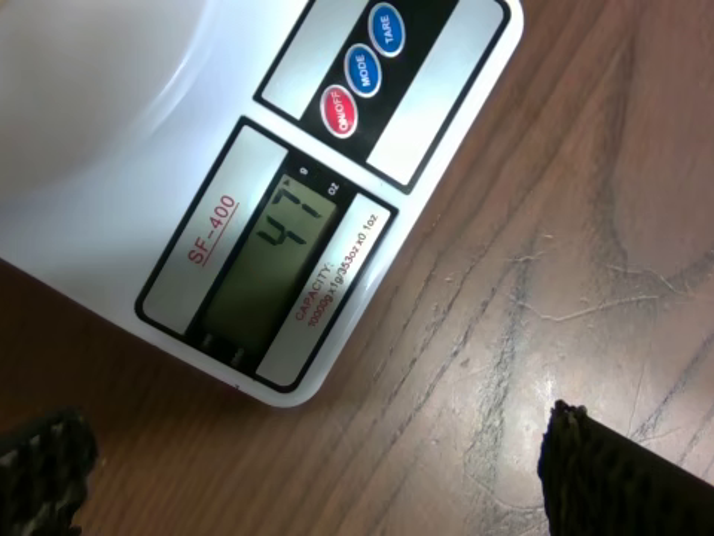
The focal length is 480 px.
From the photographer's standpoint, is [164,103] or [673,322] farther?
[673,322]

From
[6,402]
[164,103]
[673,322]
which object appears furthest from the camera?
[673,322]

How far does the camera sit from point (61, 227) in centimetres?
13.5

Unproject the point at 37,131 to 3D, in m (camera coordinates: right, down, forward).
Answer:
(-0.086, -0.037, 0.123)

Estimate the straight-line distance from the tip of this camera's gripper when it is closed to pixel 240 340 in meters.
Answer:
0.059

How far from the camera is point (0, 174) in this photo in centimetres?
12.3

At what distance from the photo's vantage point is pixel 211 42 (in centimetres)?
13.6

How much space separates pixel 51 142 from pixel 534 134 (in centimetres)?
15.2

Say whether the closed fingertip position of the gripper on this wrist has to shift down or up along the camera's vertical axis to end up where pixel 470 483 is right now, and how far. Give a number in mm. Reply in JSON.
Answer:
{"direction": "down", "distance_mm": 42}

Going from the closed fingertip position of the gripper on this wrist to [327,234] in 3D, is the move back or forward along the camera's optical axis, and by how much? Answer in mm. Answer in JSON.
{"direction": "forward", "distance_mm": 54}

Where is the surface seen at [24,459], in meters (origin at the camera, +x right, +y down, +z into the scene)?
(-0.054, 0.031, 0.074)

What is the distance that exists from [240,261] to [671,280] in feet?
0.492

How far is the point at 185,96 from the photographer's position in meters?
0.137

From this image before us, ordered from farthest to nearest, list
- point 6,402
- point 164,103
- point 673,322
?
point 673,322, point 6,402, point 164,103

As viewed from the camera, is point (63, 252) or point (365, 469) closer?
point (63, 252)

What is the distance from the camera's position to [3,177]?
12.3 centimetres

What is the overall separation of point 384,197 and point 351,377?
6.3 centimetres

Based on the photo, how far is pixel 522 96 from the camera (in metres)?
0.172

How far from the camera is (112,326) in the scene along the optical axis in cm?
16.1

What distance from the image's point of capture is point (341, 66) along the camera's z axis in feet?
0.476

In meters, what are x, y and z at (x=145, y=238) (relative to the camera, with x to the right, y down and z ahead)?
(-0.063, -0.009, 0.139)

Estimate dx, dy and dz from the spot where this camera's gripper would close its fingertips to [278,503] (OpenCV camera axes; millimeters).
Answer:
(-19, 48, 72)

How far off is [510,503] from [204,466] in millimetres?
109

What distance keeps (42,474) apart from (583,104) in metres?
0.188

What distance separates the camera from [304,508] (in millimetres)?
167

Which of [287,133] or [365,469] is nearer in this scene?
[287,133]

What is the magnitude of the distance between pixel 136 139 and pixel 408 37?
0.086 m
